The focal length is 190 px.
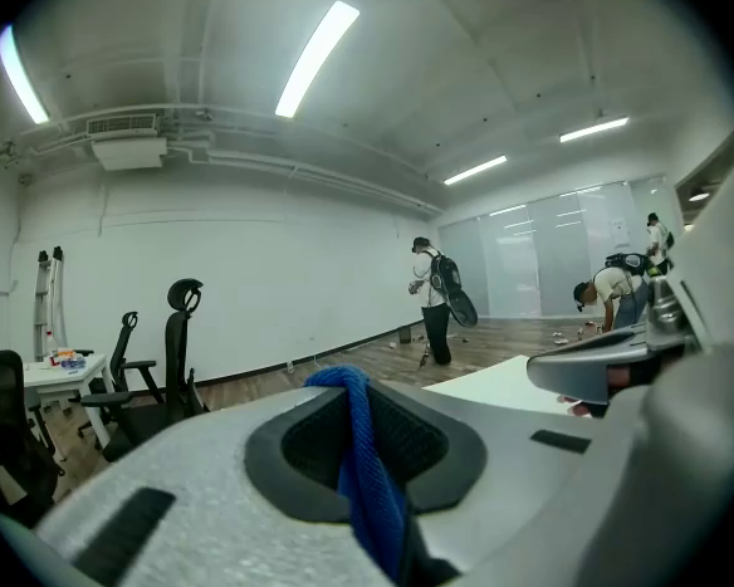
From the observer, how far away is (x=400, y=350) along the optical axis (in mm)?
2952

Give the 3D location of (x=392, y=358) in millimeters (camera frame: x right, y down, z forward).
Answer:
(372, 942, 2643)

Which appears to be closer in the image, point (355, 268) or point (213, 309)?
point (213, 309)

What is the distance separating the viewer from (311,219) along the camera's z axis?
2936 millimetres

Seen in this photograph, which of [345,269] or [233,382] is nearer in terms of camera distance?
[233,382]

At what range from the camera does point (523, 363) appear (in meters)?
0.472

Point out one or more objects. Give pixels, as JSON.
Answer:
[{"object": "cloth", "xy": [362, 461]}]

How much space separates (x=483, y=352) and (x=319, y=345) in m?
2.436

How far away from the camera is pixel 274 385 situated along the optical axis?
6.810ft

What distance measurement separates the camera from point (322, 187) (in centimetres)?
307.2

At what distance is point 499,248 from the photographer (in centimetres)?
369.3

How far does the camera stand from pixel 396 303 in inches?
161.52

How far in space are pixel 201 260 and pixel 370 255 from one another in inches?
111.18

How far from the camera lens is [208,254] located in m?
1.994

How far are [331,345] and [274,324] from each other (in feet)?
3.317

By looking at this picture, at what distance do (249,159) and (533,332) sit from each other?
16.017 feet

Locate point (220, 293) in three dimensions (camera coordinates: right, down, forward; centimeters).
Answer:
(-191.7, 1.4, 209.9)
